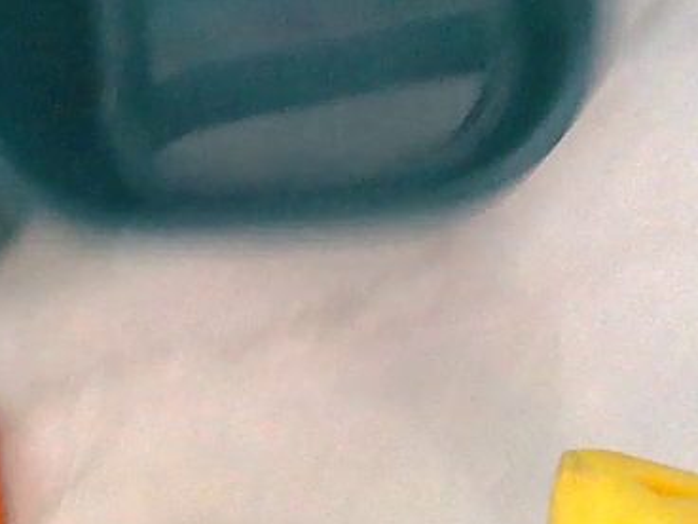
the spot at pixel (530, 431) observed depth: 9.1 in
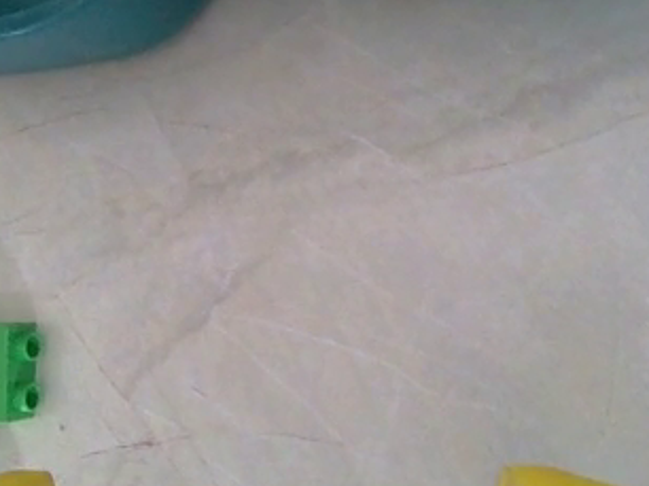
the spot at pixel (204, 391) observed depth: 10.1 in
